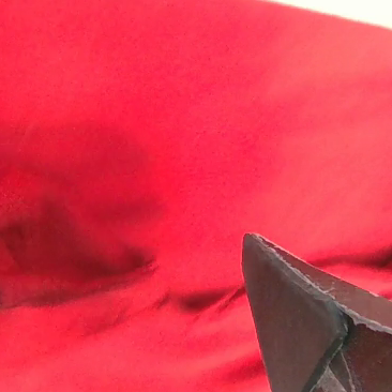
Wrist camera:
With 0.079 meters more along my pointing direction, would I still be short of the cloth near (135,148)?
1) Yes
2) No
2
